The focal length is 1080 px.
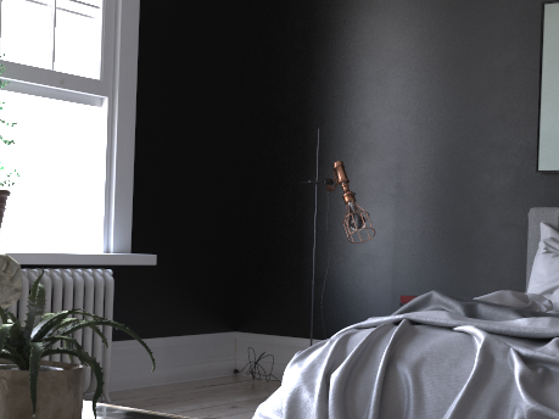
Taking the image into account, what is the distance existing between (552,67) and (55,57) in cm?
309

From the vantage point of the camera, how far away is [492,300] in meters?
5.38

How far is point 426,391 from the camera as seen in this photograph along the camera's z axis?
4.27 m

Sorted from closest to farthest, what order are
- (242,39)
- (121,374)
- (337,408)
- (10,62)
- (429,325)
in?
(337,408)
(429,325)
(10,62)
(121,374)
(242,39)

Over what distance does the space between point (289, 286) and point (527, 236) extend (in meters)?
1.90

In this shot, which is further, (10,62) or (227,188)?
(227,188)

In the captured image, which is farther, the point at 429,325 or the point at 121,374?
the point at 121,374

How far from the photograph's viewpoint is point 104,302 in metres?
6.98

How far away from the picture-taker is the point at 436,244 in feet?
24.0

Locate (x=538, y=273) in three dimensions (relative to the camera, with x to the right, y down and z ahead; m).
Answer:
(1.49, 0.37, 6.29)

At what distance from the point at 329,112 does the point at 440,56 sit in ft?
3.01

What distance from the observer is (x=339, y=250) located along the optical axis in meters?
7.74

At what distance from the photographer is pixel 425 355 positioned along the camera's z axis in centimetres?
441

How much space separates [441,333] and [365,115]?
328 cm

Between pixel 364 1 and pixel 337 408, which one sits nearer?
pixel 337 408

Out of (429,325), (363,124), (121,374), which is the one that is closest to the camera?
(429,325)

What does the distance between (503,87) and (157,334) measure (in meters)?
2.85

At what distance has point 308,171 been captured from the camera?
7.91 metres

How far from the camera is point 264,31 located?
322 inches

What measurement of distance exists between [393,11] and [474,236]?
1679mm

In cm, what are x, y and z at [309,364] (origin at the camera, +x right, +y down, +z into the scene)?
(13, 67, 463)

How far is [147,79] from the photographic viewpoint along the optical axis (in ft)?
24.0

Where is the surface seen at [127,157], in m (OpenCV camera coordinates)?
(-0.98, -0.33, 6.95)
